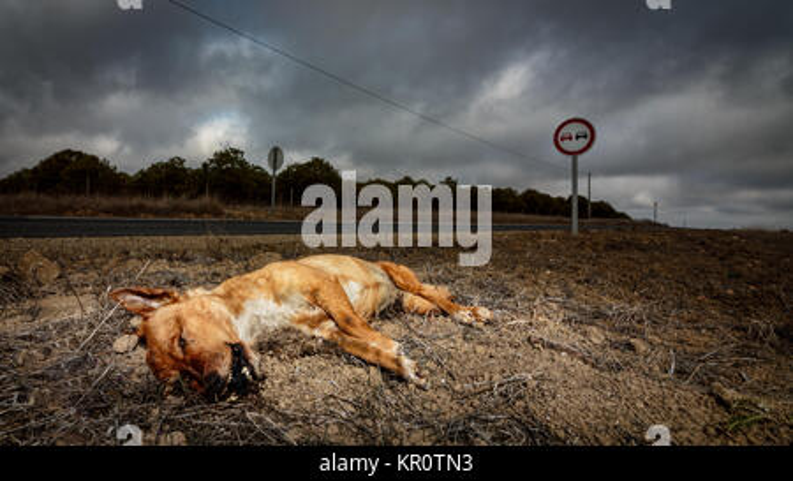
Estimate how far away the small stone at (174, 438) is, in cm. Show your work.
Edge pixels: (159, 438), (186, 438)
Actual size ≈ 12.0 cm
Apparent size = 186 - 159 = 27 px
Focal length ≈ 360 px
Distance = focal length · actual size / apparent size = 360 · 12.0 / 27 = 160.0 cm
